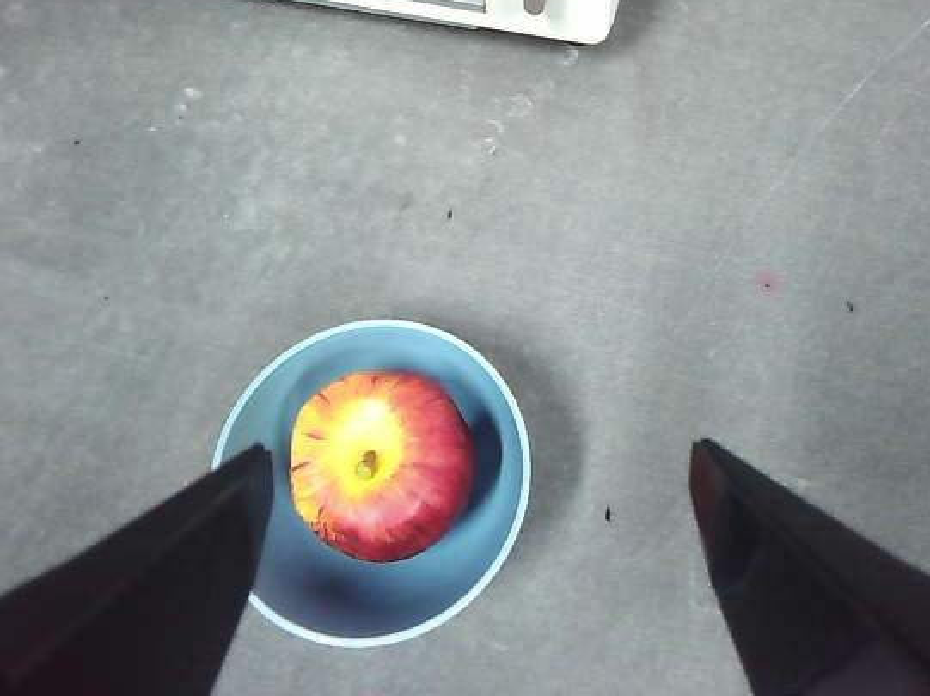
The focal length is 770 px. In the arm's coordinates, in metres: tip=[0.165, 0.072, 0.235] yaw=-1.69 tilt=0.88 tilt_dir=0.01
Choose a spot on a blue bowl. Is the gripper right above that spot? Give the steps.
Blue bowl: at (494, 525)
Going straight down, the gripper lands at: (554, 612)
Offset right in the picture: about -0.020 m
Offset up in the picture: about 0.028 m
Picture right, in the arm's axes = (cos(yaw), sin(yaw)) = (cos(-1.69), sin(-1.69)) = (-0.119, -0.993)
Picture up, in the arm's axes = (-sin(yaw), cos(yaw)) = (0.993, -0.119)
Move = offset right * picture right + offset up * picture up = -0.020 * (-0.119, -0.993) + 0.028 * (0.993, -0.119) = (0.030, 0.017) m
Goal = tip + move = (0.165, 0.072) + (0.030, 0.017) = (0.195, 0.089) m
Length of the move = sqrt(0.030^2 + 0.017^2) = 0.034 m
Lined up (within 0.02 m)? 0.034 >= 0.02, so no
